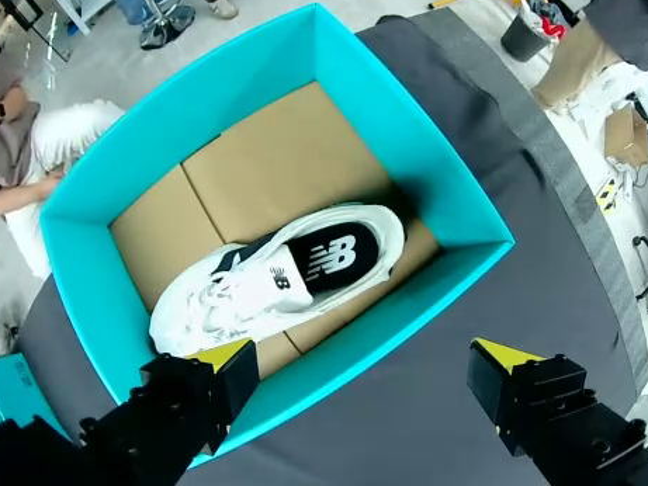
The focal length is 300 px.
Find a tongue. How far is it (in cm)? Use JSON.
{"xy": [273, 284], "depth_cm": 23.1}
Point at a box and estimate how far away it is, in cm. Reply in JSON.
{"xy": [189, 179], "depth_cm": 31.7}
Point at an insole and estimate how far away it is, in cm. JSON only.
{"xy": [335, 254], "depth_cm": 29.1}
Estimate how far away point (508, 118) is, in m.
0.402
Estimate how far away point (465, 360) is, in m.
0.351
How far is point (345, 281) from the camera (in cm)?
29.1
